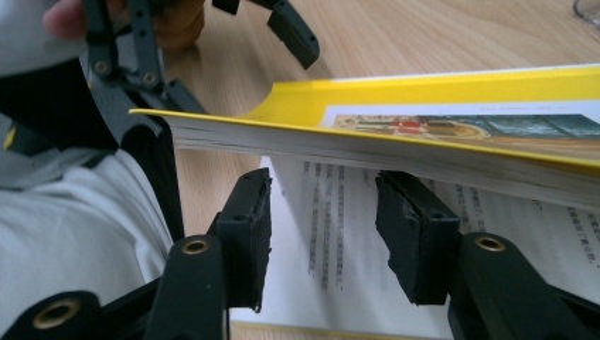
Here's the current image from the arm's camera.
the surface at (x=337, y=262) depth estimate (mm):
152
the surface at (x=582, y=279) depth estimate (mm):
132
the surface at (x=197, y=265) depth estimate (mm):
61
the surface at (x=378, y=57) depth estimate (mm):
223
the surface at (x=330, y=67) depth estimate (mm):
226
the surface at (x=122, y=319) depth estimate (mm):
60
